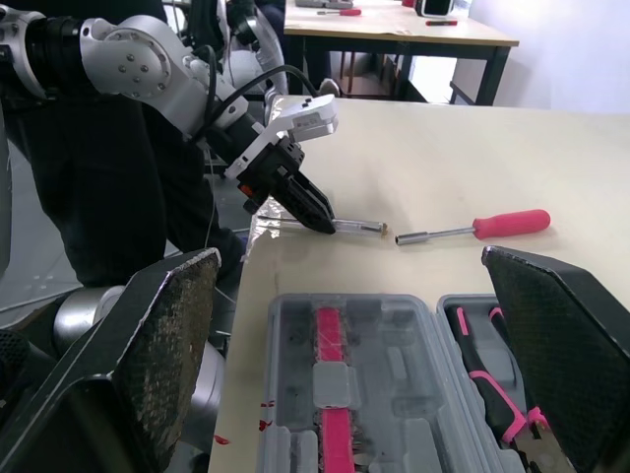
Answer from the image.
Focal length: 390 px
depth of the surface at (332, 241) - 15 inches
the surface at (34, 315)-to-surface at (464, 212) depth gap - 3 inches
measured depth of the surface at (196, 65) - 13 inches
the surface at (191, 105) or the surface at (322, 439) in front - the surface at (322, 439)
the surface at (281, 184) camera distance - 14 inches
